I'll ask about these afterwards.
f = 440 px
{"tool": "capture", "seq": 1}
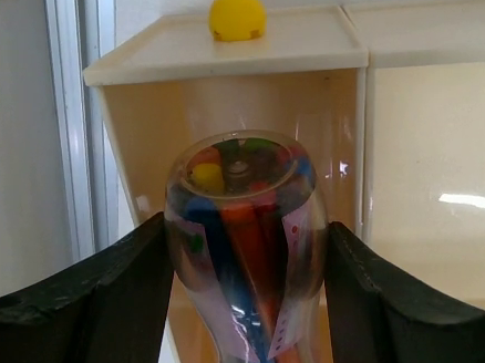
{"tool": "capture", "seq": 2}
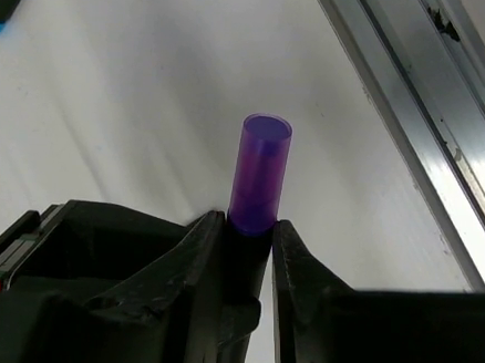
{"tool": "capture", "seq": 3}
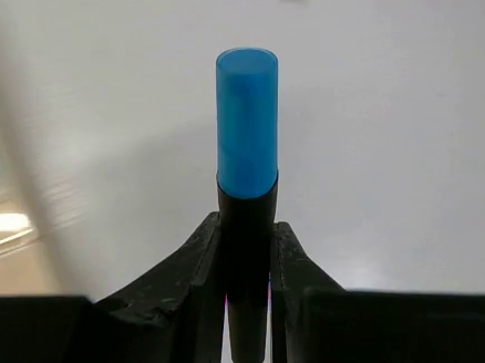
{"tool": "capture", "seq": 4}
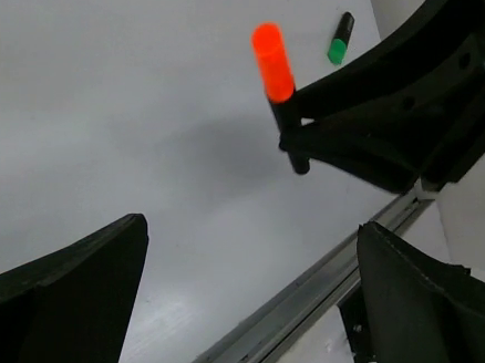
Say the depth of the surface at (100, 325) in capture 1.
0.083 m
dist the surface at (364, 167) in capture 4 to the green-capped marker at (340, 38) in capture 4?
0.456 m
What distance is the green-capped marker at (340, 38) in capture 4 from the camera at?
0.650 m
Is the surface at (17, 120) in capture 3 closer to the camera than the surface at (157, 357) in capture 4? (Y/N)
Y
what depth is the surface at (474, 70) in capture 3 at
0.473 m
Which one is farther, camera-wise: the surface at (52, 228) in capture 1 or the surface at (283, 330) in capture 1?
the surface at (52, 228) in capture 1
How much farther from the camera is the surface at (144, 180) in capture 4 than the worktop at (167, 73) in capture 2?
0.061 m
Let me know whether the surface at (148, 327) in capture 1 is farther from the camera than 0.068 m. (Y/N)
Y
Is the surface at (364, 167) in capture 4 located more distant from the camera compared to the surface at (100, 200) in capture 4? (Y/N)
N
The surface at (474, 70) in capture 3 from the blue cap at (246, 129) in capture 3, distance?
0.472 m
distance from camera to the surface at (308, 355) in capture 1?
0.140 m
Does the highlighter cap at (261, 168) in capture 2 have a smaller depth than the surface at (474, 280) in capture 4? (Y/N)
N
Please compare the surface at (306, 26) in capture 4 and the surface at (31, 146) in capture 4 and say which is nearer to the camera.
the surface at (31, 146) in capture 4
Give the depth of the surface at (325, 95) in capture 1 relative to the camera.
0.181 m
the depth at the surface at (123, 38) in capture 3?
0.351 m
